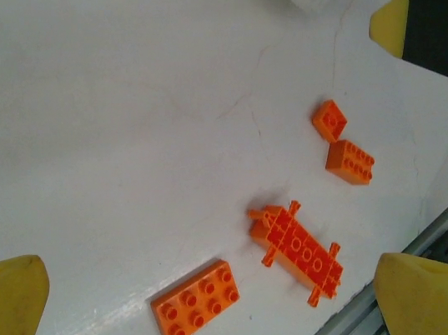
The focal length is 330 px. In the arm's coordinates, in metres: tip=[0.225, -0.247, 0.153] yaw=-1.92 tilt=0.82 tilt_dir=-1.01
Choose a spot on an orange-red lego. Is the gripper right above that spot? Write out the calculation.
Orange-red lego: at (199, 299)
Spot straight below the gripper: (90, 235)
Error right in the picture ≈ 0.075 m
Error up in the picture ≈ -0.047 m
Picture right, in the arm's axes = (cos(yaw), sin(yaw)) = (cos(-1.92), sin(-1.92)) = (-0.342, -0.940)
Picture up, in the arm's axes = (-sin(yaw), cos(yaw)) = (0.940, -0.342)
Move = error right × picture right + error up × picture up = 0.075 × (-0.342, -0.940) + (-0.047) × (0.940, -0.342) = (-0.070, -0.054) m
Target = tip + move = (0.225, -0.247) + (-0.070, -0.054) = (0.155, -0.301) m
Distance to move = √((-0.070)² + (-0.054)²) = 0.088 m
Lined up (within 0.02 m)? 0.088 ≥ 0.02, so no
